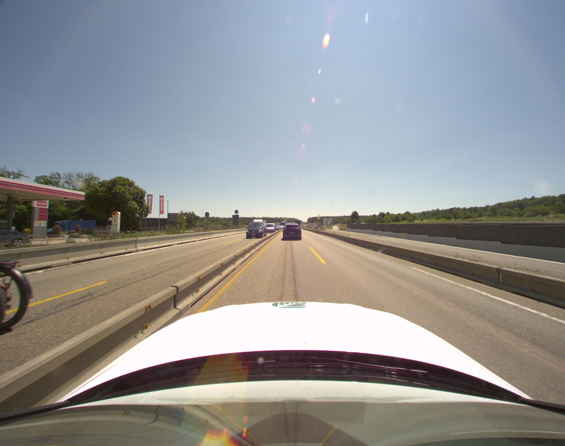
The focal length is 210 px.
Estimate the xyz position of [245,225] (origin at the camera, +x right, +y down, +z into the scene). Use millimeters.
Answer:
(-9577, 832, 49854)

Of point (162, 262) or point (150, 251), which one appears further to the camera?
point (150, 251)

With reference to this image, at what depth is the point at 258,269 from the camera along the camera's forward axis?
6.91 meters

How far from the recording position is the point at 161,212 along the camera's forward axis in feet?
153

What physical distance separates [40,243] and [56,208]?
60.6m

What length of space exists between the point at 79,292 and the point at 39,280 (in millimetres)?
518

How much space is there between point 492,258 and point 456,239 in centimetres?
2348

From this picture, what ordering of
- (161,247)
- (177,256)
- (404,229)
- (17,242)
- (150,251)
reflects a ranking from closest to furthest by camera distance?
(17,242) → (177,256) → (150,251) → (161,247) → (404,229)

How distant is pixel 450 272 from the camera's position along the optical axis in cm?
693

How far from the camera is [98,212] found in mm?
39861

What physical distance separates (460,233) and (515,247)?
39.2 ft

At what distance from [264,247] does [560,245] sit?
42083mm

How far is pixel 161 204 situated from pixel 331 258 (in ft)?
156

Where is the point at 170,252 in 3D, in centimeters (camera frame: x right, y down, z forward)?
(-669, 174, 1217)

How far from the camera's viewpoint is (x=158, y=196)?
4660cm

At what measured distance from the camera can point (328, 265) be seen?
25.1ft

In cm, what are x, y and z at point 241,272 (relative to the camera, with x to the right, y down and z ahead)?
(-145, 160, 680)

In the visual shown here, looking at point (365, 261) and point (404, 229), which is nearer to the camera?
point (365, 261)

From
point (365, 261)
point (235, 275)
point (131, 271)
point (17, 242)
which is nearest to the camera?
point (17, 242)

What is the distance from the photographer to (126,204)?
37.4 m

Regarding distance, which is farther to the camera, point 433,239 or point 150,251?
point 433,239

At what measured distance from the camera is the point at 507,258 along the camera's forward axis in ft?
90.1

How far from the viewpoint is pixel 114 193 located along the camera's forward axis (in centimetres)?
3967
